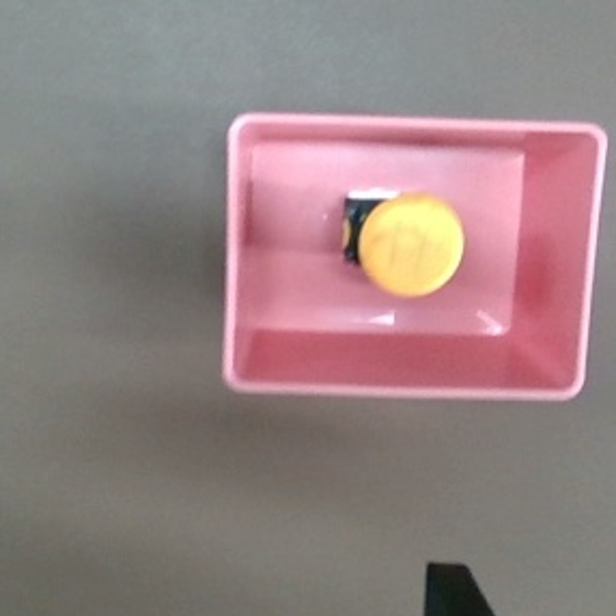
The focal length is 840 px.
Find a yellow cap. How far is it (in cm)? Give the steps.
Position in the image: (412, 242)
Opposite edges: (365, 268), (459, 221)
Size in pixels = √((459 − 365)² + (268 − 221)²) = 105 px
True size ≈ 3.9 cm
Distance = focal length × true size / size in pixels = 840 × 3.9 / 105 = 31.2 cm
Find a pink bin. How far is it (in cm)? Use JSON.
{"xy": [311, 328], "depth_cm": 39.9}
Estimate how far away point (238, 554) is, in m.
0.422
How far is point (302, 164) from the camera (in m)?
0.386
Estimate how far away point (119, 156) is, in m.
0.387
